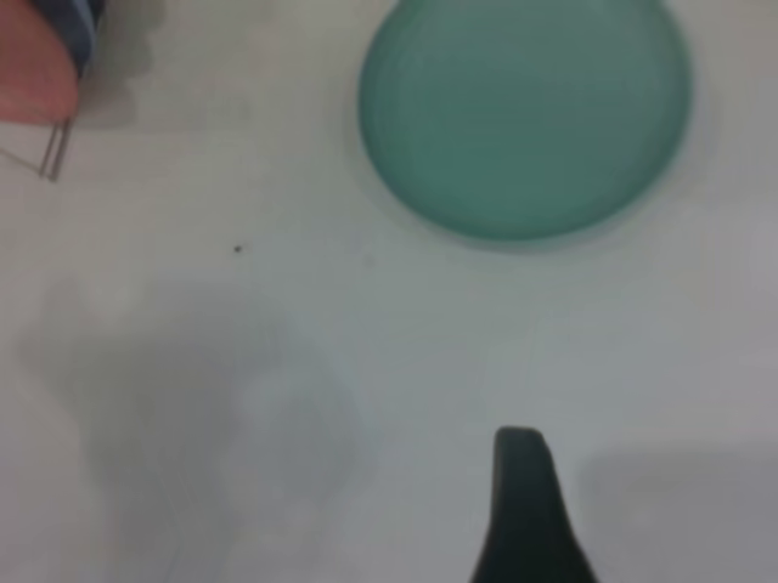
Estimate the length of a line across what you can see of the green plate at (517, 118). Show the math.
Physical size ≈ 19.9 cm
Edge pixels: (360, 120), (686, 120)
Apparent size = 686 - 360 = 326 px
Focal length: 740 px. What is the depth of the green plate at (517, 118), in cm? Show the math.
Distance from the camera = focal length * physical size / apparent size = 740 * 19.9 / 326 = 45.2 cm
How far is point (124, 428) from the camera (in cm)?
48.0
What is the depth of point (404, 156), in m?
0.479
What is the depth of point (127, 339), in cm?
49.6
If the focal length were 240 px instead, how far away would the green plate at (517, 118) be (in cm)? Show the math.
Distance from the camera = focal length * physical size / apparent size = 240 * 19.9 / 326 = 14.7 cm
